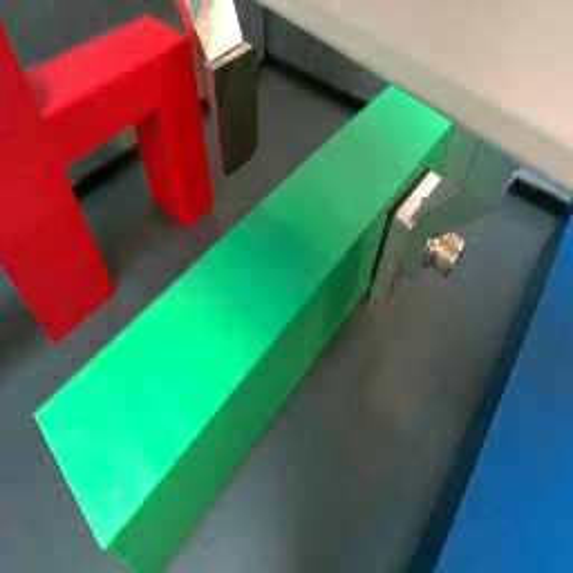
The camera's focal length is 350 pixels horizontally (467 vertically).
What's farther from the viewpoint: the surface at 195,392 or the surface at 334,207? The surface at 334,207
i need the depth for the surface at 61,480 122 mm
Tell me the distance from the viewpoint to the surface at 19,110. 109 mm
i need the depth for the surface at 48,451 127 mm
What's the difference between how far the surface at 383,502 is and how far the surface at 92,439 is from the camera? 26 mm
